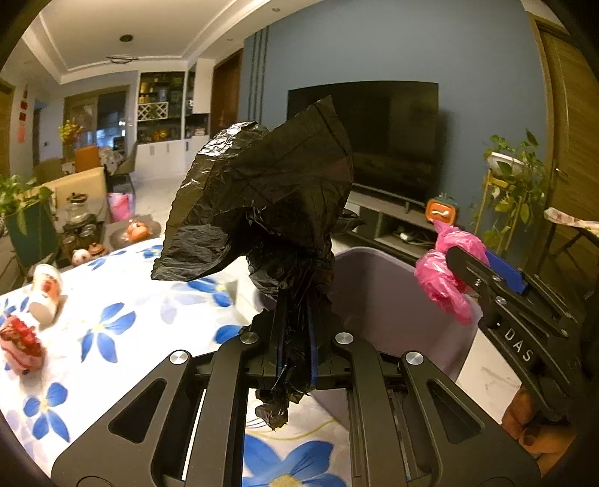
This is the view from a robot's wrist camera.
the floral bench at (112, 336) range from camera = 173 mm
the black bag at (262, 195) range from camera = 75 mm
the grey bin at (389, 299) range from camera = 355 mm
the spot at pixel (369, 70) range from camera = 1425 mm
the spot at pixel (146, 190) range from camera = 3133 mm
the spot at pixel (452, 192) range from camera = 1278 mm
